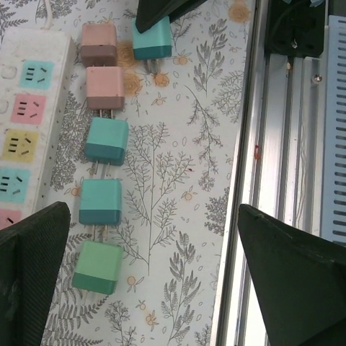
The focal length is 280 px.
What is the Euclidean distance between the white socket strip at <23, 122> and the metal rail at <282, 180>? A rough figure will do. -> Roughly 12 inches in a straight line.
What is the Euclidean distance between the green plug at <99, 267> and the teal plug at <153, 39>? A rough figure will do. -> Roughly 10 inches in a straight line.
Need to know the nearer one: the green plug at <99, 267> or the teal plug at <153, 39>. -> The green plug sits closer.
Is the green plug at <99, 267> small enough across to fit a 3.2 inches opening? Answer yes or no. -> Yes
Estimate depth: the white socket strip at <23, 122>. A rough figure will do. -> Around 12 inches.
